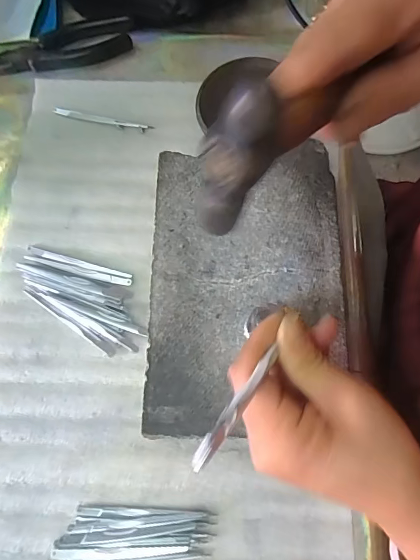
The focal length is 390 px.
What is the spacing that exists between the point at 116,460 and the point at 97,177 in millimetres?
264

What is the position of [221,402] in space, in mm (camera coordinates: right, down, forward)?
(9, 87, 277)

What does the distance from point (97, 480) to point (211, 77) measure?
0.394 meters

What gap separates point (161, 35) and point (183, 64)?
0.049m

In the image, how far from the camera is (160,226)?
0.320 m

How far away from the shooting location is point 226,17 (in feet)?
1.485

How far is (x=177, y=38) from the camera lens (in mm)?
445

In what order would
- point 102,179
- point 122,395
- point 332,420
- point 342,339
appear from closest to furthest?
point 332,420, point 342,339, point 122,395, point 102,179

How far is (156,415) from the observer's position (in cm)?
28.0

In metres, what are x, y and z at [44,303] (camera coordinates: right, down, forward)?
(-0.146, 0.021, 0.364)

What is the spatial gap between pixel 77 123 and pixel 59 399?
277 mm

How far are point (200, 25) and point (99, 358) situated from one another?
0.384 m

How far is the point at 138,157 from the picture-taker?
0.402 metres

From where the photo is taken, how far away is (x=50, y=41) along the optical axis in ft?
1.442

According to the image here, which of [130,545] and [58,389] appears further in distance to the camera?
[58,389]

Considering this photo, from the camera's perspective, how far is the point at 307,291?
0.297 meters

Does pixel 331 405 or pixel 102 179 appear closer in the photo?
pixel 331 405

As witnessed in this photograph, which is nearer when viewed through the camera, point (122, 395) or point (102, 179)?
point (122, 395)

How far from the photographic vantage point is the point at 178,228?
318 mm

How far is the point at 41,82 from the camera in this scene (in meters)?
0.432

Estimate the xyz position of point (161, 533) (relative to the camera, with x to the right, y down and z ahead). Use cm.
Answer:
(-3.6, 19.6, 30.7)

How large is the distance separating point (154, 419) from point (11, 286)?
0.193 m

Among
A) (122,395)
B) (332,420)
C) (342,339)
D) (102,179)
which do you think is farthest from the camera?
(102,179)
